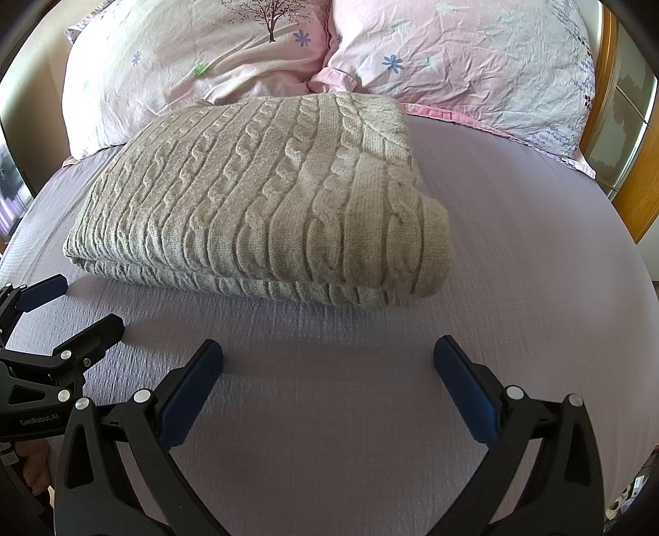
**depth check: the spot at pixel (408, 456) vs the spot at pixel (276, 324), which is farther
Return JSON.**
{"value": "spot at pixel (276, 324)"}

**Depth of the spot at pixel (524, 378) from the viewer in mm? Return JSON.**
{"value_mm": 86}

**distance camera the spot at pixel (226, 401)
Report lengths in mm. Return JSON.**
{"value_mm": 85}

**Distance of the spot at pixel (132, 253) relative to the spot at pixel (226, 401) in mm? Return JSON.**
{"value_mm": 76}

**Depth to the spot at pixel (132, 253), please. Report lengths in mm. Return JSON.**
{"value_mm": 88}

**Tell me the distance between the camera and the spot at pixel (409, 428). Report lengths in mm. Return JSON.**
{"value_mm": 79}

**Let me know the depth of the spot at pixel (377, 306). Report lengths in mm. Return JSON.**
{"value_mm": 97}

